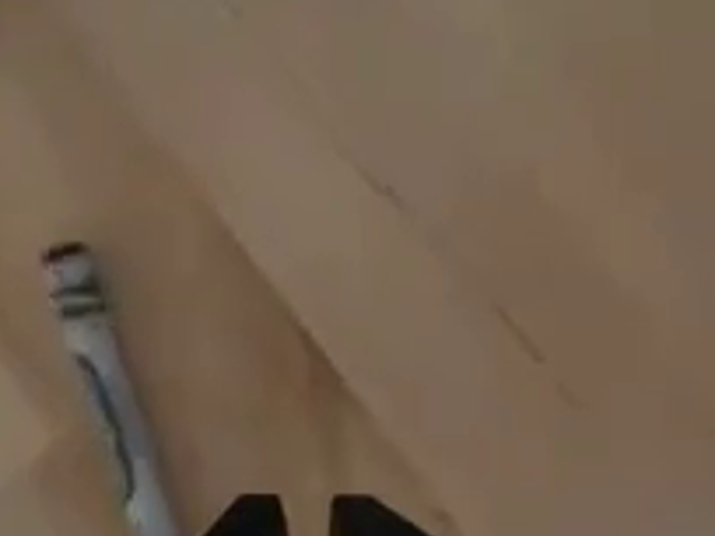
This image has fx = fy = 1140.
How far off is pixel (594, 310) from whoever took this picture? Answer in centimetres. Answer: about 19.2 centimetres
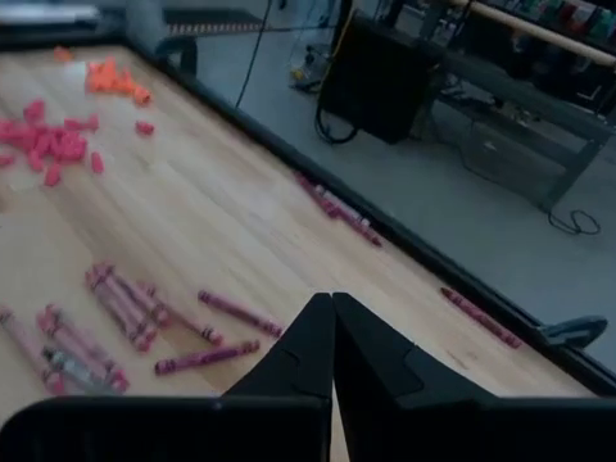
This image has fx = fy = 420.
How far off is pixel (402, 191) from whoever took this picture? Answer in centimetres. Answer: about 222.1 centimetres
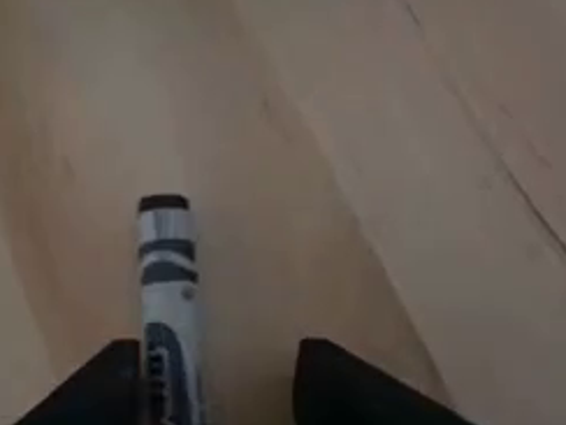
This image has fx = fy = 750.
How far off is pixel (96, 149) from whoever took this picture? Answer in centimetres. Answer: about 10.9 centimetres
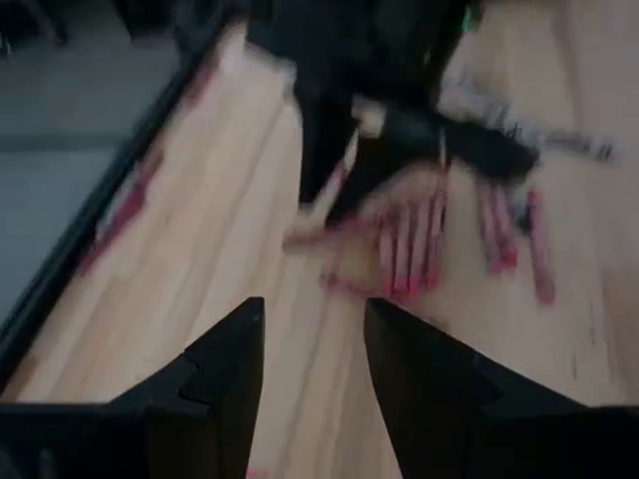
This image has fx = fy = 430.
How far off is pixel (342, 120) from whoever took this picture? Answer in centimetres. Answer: about 26.9 centimetres
